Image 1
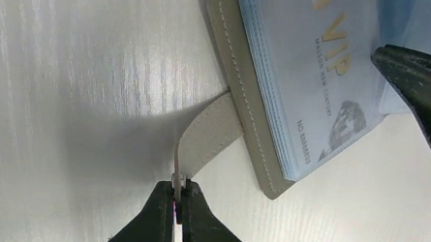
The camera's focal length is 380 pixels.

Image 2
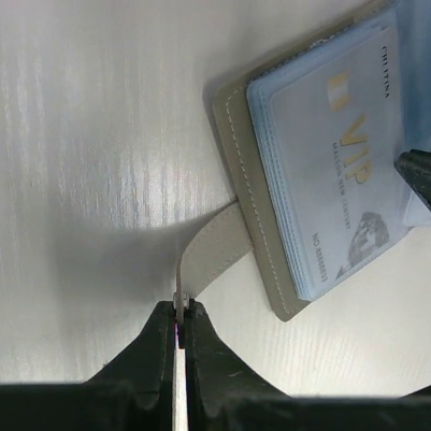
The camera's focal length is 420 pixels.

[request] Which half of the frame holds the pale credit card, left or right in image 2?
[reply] Right.
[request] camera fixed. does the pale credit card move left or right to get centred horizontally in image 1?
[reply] Left.
